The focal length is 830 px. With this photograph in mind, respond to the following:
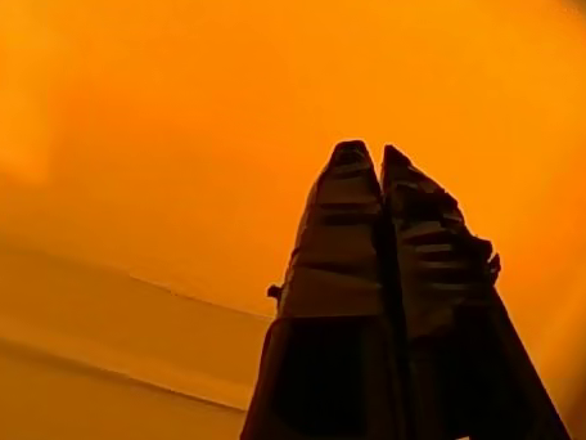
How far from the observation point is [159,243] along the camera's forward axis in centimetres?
36.1

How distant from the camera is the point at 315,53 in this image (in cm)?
33.8

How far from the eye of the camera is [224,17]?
326 millimetres

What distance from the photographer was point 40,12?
0.310m

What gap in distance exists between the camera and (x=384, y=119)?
0.353m

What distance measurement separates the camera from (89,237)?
353 millimetres

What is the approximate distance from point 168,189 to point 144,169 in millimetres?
14

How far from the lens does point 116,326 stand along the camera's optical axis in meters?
0.344

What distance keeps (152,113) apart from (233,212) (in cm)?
5.6

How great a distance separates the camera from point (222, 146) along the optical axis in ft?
1.143

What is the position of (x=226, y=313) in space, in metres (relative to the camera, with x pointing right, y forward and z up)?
(-0.030, 0.375, -0.042)

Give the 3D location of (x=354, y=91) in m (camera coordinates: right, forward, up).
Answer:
(0.025, 0.347, 0.054)

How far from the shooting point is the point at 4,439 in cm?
27.4

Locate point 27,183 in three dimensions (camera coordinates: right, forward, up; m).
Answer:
(-0.108, 0.337, 0.015)
